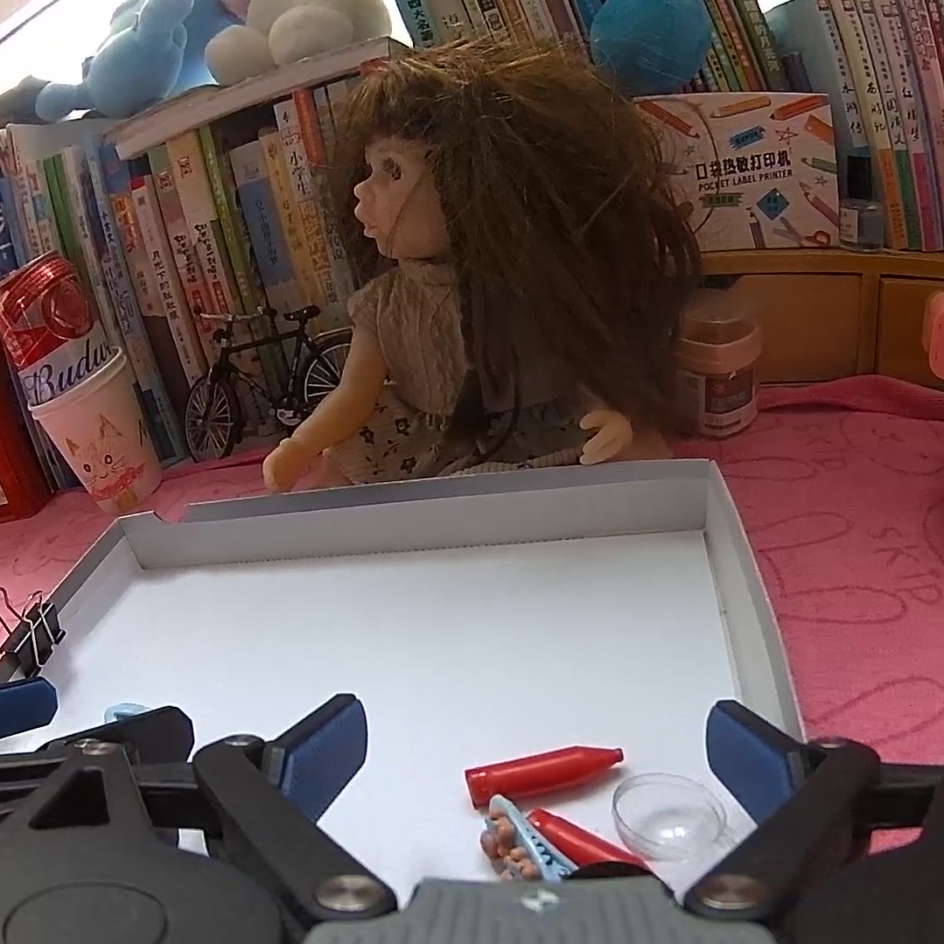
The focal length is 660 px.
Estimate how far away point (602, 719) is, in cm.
20.4
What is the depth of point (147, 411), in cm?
41.6
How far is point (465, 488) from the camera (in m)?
0.28
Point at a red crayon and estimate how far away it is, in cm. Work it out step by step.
Location: (567, 766)
Edges: (468, 790), (623, 756)
Apparent size = √((623 - 468)² + (790 - 756)²) = 159 px
Real size ≈ 4.6 cm
Distance = focal length · real size / apparent size = 660 · 4.6 / 159 = 19.1 cm
